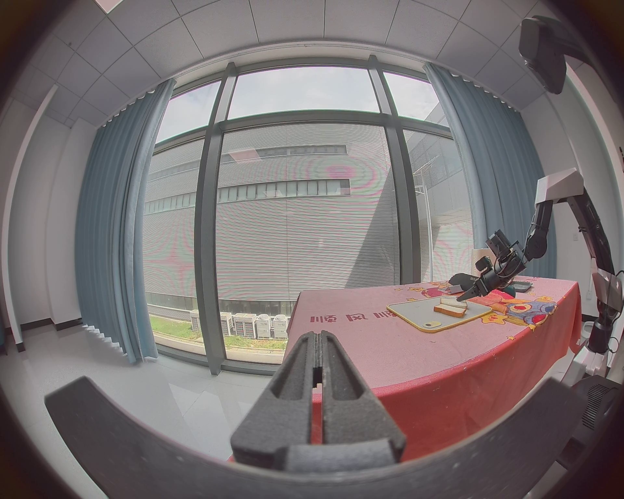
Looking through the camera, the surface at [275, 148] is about 22.6 cm away.
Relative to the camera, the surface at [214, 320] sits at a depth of 20.7 cm.
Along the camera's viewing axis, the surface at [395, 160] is 21.4 cm out.
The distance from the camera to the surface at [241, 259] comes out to 22.7 cm.
